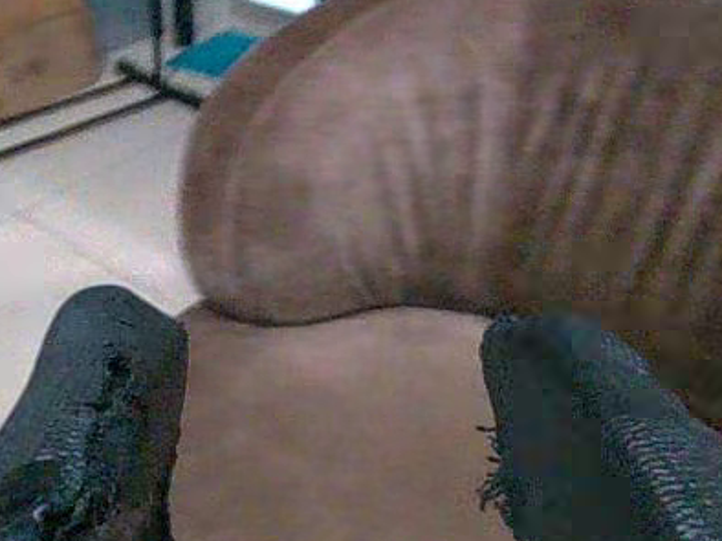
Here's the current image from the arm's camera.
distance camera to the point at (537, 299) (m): 0.778
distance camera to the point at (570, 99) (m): 0.715
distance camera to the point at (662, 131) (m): 0.690
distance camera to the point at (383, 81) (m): 0.703
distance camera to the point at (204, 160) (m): 0.682
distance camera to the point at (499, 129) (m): 0.734
